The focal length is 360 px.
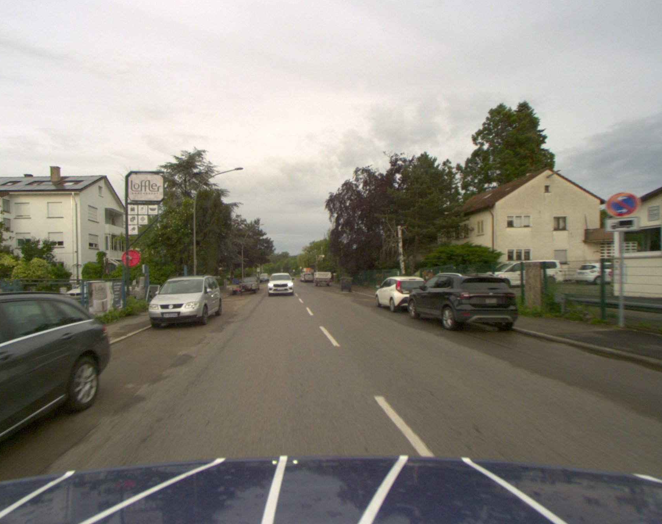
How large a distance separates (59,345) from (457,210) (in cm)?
3517

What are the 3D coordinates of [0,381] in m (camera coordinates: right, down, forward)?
(-2.78, 1.00, 2.60)

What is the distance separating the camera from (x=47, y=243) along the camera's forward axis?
2749 cm

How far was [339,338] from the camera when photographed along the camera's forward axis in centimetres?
937

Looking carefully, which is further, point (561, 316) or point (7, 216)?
point (7, 216)

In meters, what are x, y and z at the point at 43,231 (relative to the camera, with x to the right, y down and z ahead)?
(-26.65, -2.89, 29.75)

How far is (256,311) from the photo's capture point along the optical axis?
15634mm

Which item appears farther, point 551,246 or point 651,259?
point 551,246

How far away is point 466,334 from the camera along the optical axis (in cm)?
1047

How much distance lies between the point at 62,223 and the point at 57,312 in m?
34.2

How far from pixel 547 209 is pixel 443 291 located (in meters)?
26.1

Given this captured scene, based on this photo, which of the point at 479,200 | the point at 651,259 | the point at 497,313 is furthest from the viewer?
the point at 479,200

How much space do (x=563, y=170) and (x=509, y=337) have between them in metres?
26.1

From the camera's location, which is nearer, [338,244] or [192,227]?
[192,227]

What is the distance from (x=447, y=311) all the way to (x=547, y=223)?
26070 millimetres

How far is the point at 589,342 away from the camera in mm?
8865

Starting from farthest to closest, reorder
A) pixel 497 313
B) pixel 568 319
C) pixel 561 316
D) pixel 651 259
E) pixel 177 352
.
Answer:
1. pixel 651 259
2. pixel 561 316
3. pixel 568 319
4. pixel 497 313
5. pixel 177 352

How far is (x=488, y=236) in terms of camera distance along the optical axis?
32870 millimetres

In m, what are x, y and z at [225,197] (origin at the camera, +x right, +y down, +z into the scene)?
(-10.68, -6.39, 34.56)

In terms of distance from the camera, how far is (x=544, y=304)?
40.4ft

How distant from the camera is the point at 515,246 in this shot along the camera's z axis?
3163cm

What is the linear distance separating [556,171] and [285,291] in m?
24.4

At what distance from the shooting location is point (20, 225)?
29.4m
